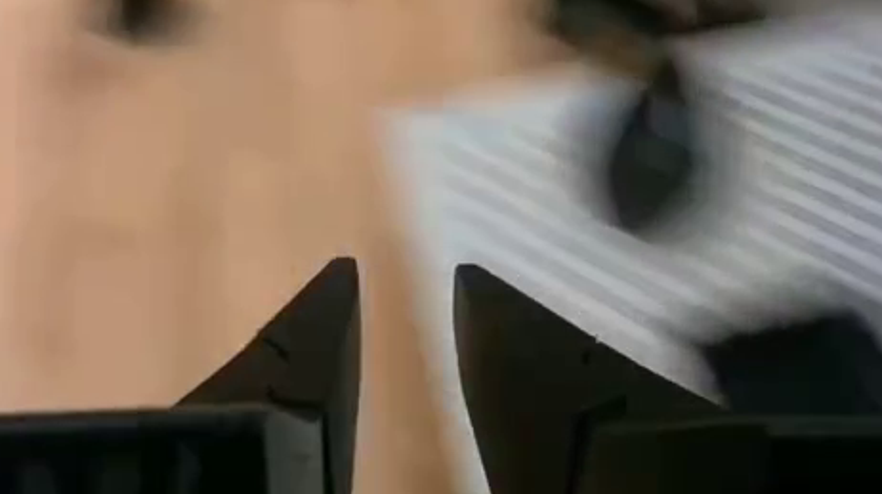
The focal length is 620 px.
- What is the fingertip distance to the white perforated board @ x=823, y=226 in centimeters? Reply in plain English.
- roughly 19.6 cm
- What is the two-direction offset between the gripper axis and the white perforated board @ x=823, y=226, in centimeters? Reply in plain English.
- The gripper should go 16.0 cm to the right and 3.6 cm down.
